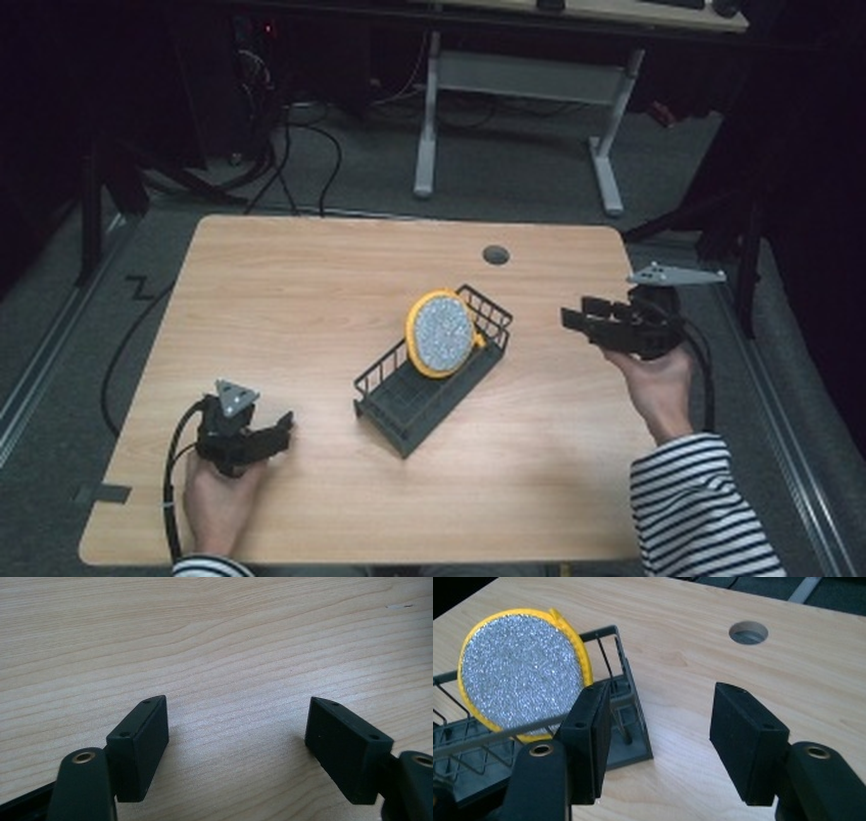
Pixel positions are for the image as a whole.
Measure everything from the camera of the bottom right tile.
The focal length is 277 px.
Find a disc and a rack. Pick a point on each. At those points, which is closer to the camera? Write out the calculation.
Disc: at (520, 672), depth ≈ 23.7 cm
Rack: at (635, 749), depth ≈ 27.4 cm
Compare the depths: 23.7 < 27.4
Closer to the camera: disc
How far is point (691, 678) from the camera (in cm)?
34.0
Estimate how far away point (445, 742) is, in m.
0.284
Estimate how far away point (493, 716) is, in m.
0.242
